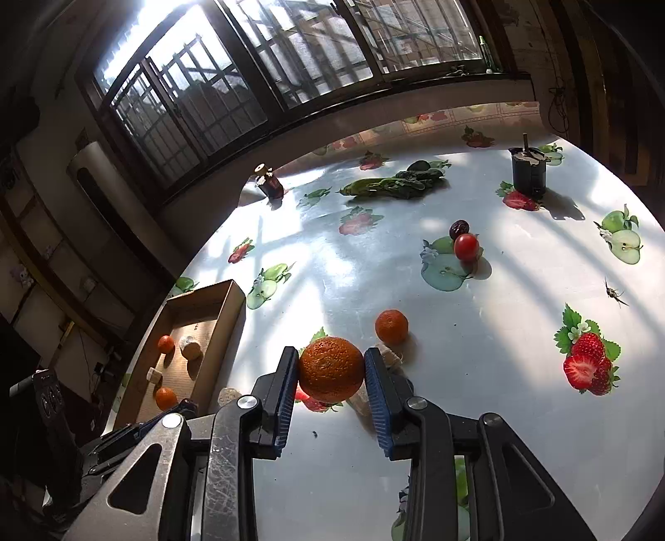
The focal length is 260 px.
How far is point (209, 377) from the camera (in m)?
0.280
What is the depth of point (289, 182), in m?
0.686
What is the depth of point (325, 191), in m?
0.545
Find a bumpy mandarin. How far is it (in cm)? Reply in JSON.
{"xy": [331, 370], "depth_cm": 10.9}
